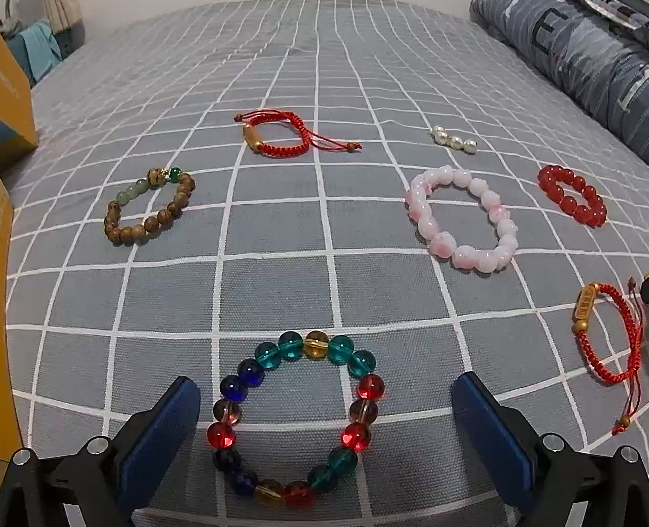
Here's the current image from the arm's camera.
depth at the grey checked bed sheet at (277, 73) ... 35.4 cm
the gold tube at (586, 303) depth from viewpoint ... 12.8 cm
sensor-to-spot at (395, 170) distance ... 19.2 cm
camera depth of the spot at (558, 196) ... 19.3 cm
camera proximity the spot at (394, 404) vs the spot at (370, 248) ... The spot at (394, 404)
